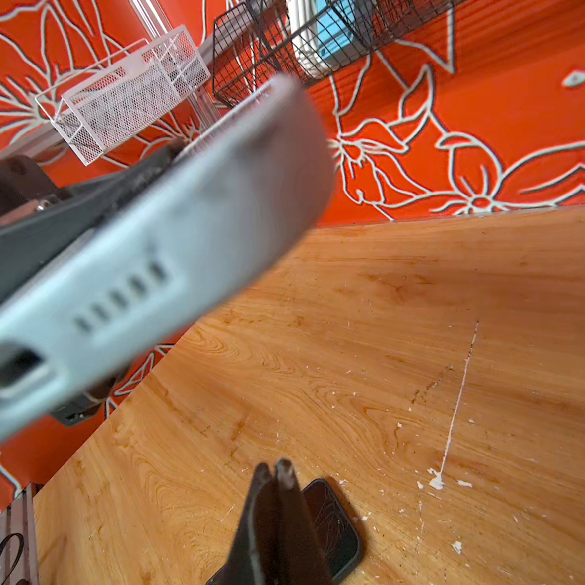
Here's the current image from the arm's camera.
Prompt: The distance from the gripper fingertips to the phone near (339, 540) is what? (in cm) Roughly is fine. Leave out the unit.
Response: 24

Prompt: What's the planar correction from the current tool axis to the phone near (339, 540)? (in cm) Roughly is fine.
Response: 6 to the right; 21 down

